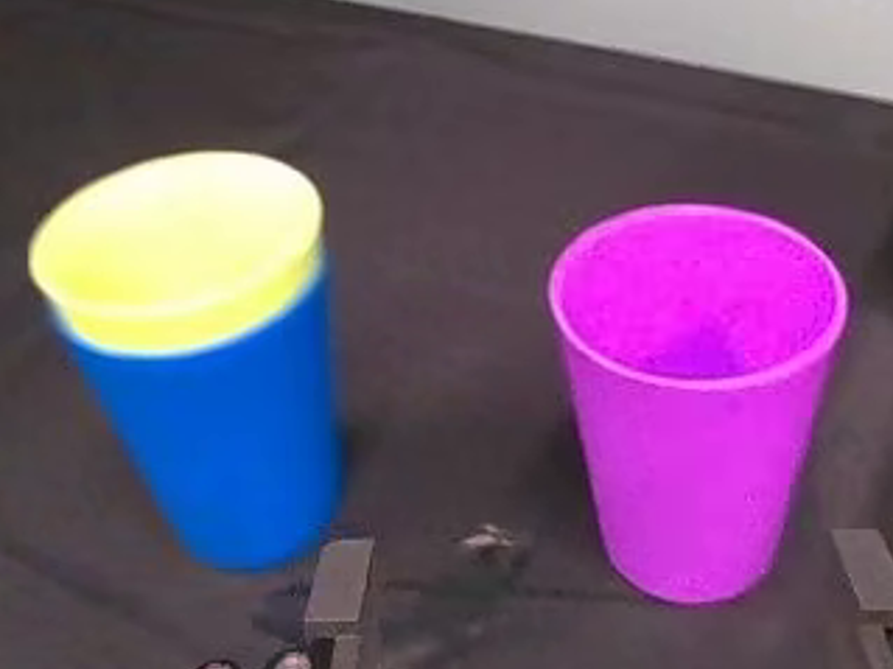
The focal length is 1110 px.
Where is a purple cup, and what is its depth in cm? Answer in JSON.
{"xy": [695, 387], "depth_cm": 21.6}
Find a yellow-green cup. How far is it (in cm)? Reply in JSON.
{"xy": [177, 247], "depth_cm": 28.2}
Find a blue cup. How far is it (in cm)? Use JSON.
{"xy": [228, 426], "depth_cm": 24.7}
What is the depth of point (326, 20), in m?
0.571
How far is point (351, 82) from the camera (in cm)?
51.2
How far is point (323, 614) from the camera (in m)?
0.159
